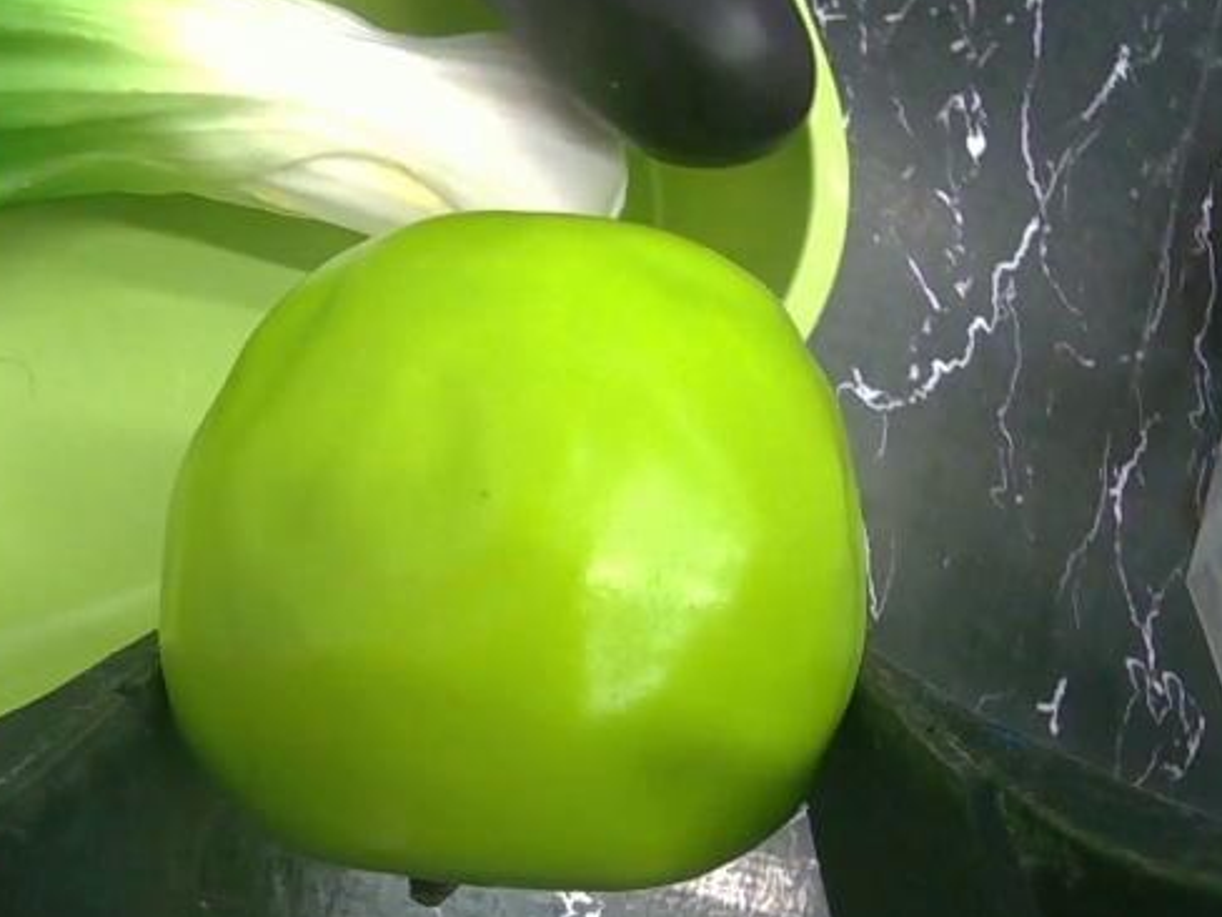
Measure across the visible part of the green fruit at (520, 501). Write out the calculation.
Physical size ≈ 6.4 cm
Opposite edges: (497, 883), (538, 215)
Size in the image = √((538 − 497)² + (883 − 215)²) = 669 px
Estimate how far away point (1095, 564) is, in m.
0.315
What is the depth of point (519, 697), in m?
0.090
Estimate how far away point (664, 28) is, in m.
0.184
